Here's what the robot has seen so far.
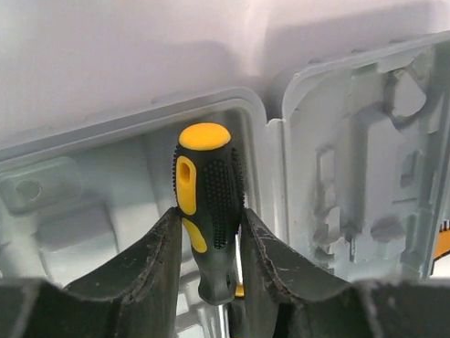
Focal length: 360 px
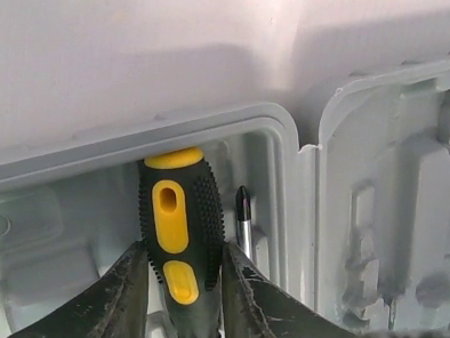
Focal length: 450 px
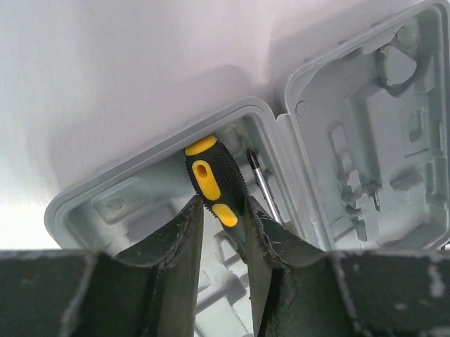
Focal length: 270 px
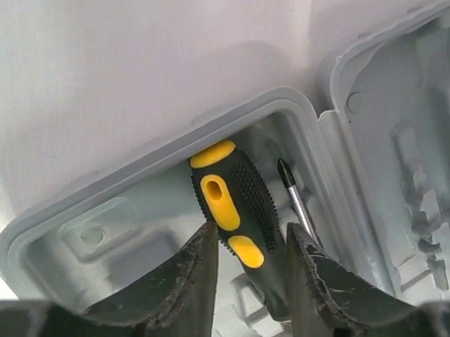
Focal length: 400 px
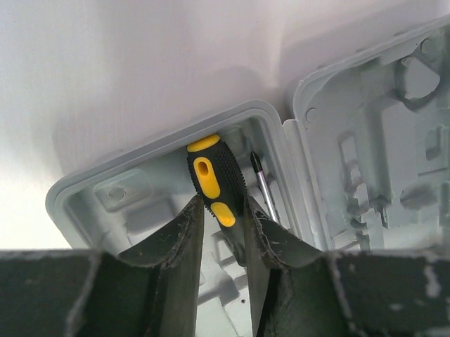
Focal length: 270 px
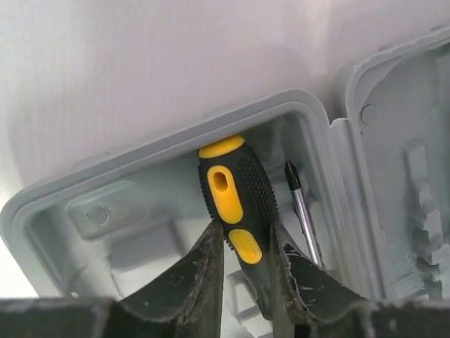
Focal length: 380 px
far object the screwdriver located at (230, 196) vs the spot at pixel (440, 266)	The spot at pixel (440, 266).
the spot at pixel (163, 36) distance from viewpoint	14 centimetres.
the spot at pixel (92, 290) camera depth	16 centimetres.
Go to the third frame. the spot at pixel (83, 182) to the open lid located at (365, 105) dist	17 centimetres.
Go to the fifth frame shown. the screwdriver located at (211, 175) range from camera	14 centimetres.
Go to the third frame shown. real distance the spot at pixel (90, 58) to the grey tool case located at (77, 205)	7 centimetres.
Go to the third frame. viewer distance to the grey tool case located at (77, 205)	12 centimetres.
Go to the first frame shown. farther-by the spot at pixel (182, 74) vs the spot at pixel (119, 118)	2 centimetres.
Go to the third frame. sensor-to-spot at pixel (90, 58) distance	13 centimetres.
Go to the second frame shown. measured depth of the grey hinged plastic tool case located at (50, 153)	11 centimetres.
